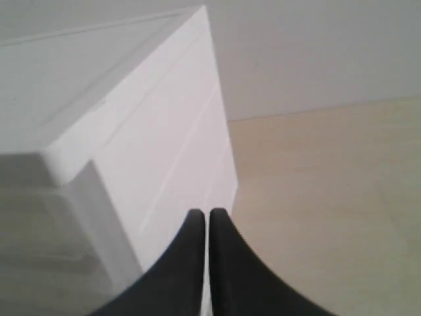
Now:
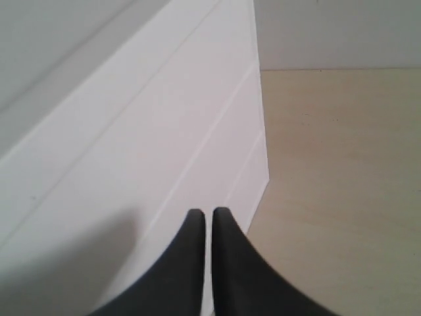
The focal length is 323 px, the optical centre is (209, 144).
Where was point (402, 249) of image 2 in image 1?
[335, 224]
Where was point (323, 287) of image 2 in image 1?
[280, 261]
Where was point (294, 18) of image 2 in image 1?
[232, 83]
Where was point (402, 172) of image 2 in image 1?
[327, 176]
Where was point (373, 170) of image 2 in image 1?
[307, 178]
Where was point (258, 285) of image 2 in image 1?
on the gripper
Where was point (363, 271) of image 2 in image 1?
[308, 245]
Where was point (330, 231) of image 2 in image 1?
[281, 223]
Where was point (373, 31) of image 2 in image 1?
[291, 86]
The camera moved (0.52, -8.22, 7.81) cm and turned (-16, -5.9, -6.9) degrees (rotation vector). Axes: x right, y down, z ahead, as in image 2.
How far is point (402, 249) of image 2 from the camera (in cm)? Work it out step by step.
Match in image 1: (335, 224)
Lens distortion: small
Without the rotation = (335, 224) rotated by (16, 5.9, 6.9) degrees = (364, 150)
Disparity in y = 150 - 249 = -99 px
Pixels from centre = 150 - 144 = 6 px
Depth = (focal length · move down - pixels from centre · move ahead) / disparity = (323 · (-8.22) - 6 · 7.81) / (-99) = (-2655.06 - 46.86) / (-99) = -2701.92 / (-99) = 27.3 cm
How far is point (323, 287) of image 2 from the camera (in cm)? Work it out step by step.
Match in image 1: (280, 261)
Lens distortion: small
Without the rotation = (280, 261) rotated by (16, 5.9, 6.9) degrees = (301, 177)
Disparity in y = 177 - 287 = -110 px
Pixels from centre = 177 - 144 = 33 px
Depth = (focal length · move down - pixels from centre · move ahead) / disparity = (323 · (-8.22) - 33 · 7.81) / (-110) = (-2655.06 - 257.73) / (-110) = -2912.79 / (-110) = 26.5 cm
